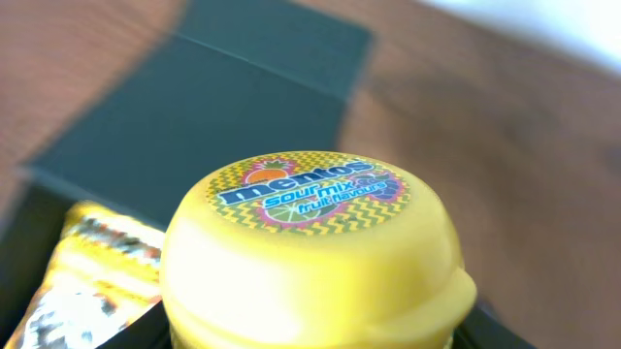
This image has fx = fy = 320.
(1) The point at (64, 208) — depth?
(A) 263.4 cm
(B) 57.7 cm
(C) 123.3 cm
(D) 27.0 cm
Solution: D
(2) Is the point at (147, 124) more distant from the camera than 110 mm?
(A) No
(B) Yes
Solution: B
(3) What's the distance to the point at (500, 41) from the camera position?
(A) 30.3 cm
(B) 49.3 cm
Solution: A
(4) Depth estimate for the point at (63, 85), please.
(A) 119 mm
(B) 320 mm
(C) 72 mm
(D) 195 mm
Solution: B
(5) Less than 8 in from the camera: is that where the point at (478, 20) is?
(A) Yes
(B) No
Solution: B
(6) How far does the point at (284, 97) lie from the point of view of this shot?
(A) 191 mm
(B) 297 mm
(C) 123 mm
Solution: B
